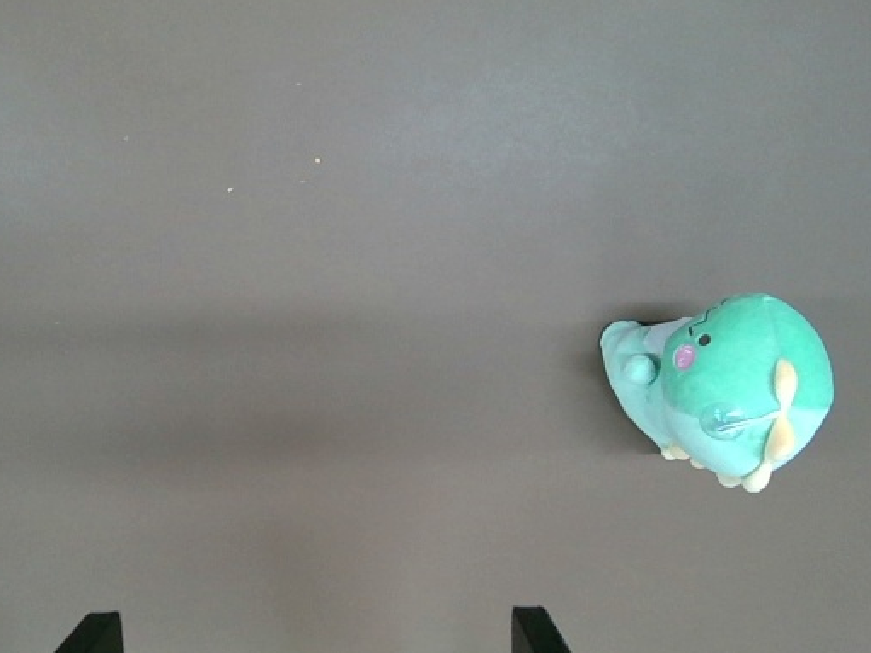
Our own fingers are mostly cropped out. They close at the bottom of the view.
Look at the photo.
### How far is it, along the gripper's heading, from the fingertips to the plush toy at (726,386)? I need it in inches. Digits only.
10.3

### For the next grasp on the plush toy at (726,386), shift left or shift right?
right

